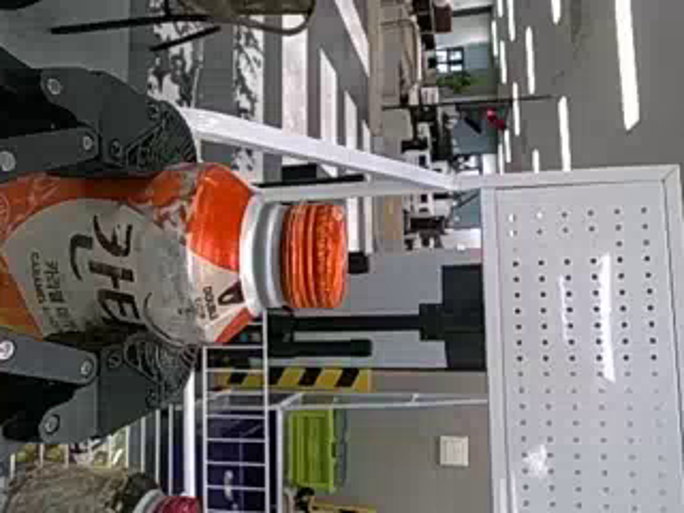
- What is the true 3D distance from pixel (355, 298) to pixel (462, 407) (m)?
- A string stretched from pixel (355, 298) to pixel (462, 407) would measure 0.68 m.
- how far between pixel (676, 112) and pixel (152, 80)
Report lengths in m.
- The actual distance between pixel (676, 112) and pixel (152, 80) is close to 3.23 m.
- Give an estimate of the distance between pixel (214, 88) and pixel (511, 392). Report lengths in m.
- Measured in 3D, the distance from pixel (214, 88) to pixel (511, 392) is 2.43 m.
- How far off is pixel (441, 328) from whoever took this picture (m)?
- As far as I can tell, pixel (441, 328) is 1.36 m from the camera.
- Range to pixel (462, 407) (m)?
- From where the picture was taken, pixel (462, 407) is about 2.03 m away.
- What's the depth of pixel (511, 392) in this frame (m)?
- Along the camera's viewing axis, pixel (511, 392) is 0.46 m out.
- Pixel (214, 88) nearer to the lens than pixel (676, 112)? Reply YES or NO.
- YES
